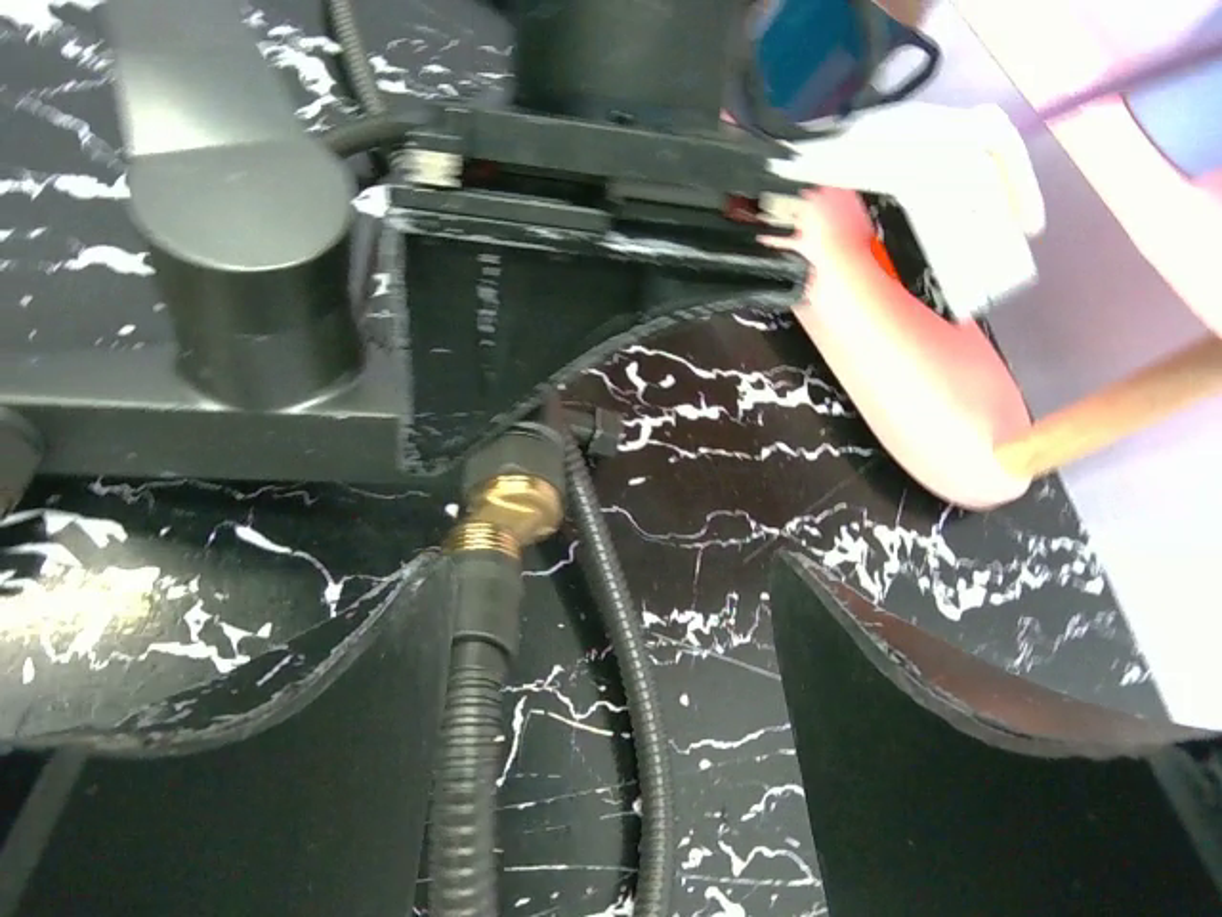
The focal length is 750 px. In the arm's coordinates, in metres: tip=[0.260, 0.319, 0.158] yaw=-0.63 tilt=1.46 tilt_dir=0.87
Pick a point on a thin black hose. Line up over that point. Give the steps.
Thin black hose: pixel (655, 874)
Going straight down, the gripper lands at: (521, 627)
Error right in the picture ≈ 0.100 m
Error up in the picture ≈ -0.044 m
Picture right, in the arm's axes = (cos(yaw), sin(yaw)) = (cos(-0.63), sin(-0.63)) = (0.808, -0.589)
Picture up, in the arm's axes = (-sin(yaw), cos(yaw)) = (0.589, 0.808)
Move = error right × picture right + error up × picture up = 0.100 × (0.808, -0.589) + (-0.044) × (0.589, 0.808) = (0.055, -0.094) m
Target = tip + move = (0.260, 0.319) + (0.055, -0.094) = (0.315, 0.225) m
Distance to move = √(0.055² + (-0.094)²) = 0.109 m
Lined up before moving (within 0.02 m)? 0.109 ≥ 0.02, so no
